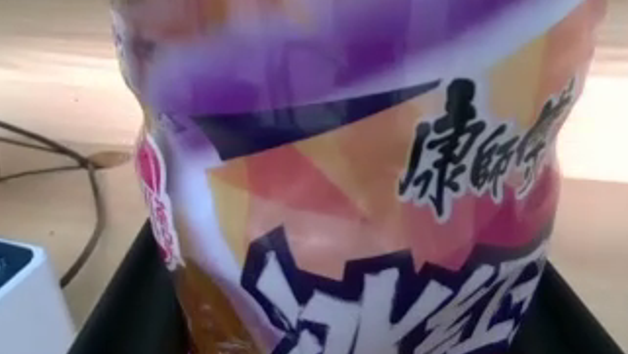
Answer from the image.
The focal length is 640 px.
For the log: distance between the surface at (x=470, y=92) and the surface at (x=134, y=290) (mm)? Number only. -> 59
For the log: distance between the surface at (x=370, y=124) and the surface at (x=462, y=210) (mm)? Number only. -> 15
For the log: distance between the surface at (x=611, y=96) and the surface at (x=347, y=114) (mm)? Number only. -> 447
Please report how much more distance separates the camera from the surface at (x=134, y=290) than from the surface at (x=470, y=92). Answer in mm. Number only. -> 32
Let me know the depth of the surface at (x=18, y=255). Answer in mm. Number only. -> 283
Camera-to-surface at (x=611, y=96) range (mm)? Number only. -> 462
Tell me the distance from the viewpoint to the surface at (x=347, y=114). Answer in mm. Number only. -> 65
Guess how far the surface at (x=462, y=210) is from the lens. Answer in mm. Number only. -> 71
